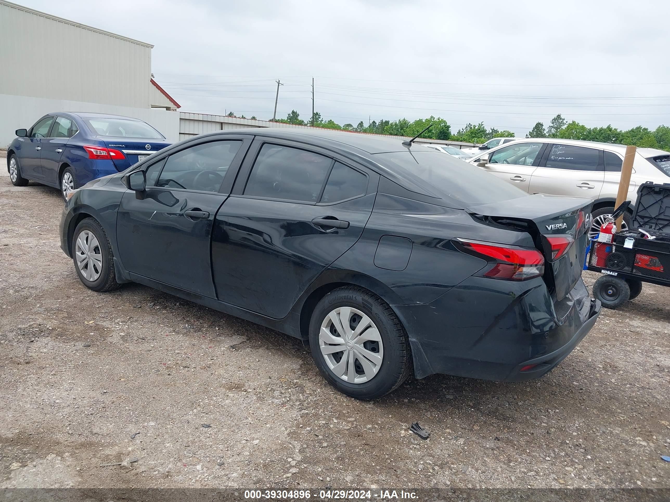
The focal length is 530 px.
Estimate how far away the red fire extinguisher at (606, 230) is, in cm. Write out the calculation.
Endpoints: (610, 220), (605, 242)
Real size ~ 23.6 cm
Size in pixels = sqrt((610 - 605)**2 + (242 - 220)**2) = 23 px
Distance = focal length * real size / size in pixels = 530 * 23.6 / 23 = 543.8 cm
